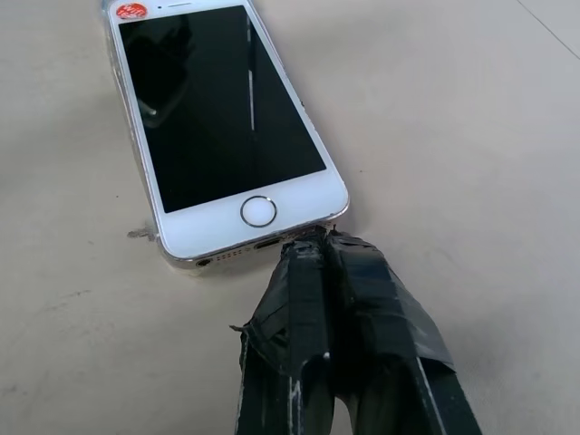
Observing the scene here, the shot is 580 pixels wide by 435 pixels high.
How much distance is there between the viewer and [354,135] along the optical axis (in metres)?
0.132

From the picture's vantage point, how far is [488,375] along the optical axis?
0.100 m

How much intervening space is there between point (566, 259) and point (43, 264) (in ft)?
0.543

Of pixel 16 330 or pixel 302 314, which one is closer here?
pixel 302 314

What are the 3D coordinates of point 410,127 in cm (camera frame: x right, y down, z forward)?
(4.7, -3.4, 13.6)

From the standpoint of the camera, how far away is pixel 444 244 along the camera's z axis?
11.7 centimetres

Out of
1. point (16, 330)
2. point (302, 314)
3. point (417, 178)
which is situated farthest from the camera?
point (417, 178)

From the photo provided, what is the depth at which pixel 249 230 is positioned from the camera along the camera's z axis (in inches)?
4.10

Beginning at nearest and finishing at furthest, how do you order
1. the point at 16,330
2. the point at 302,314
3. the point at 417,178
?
the point at 302,314
the point at 16,330
the point at 417,178

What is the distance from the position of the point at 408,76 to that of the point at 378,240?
76 millimetres

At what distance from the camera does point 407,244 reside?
116mm

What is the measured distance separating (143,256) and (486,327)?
0.105 meters

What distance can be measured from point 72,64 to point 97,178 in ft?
0.174

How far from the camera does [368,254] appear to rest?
75mm

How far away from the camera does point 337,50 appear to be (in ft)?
0.490

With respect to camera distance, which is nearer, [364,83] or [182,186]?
[182,186]

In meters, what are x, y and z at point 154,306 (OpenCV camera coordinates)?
(-0.037, 0.025, 0.101)

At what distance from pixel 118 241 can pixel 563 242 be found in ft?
0.482

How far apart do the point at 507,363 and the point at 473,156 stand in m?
0.073

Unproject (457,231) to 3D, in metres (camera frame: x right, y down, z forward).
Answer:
(0.057, 0.005, 0.119)

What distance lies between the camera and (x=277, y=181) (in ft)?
0.368

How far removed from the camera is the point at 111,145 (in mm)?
121
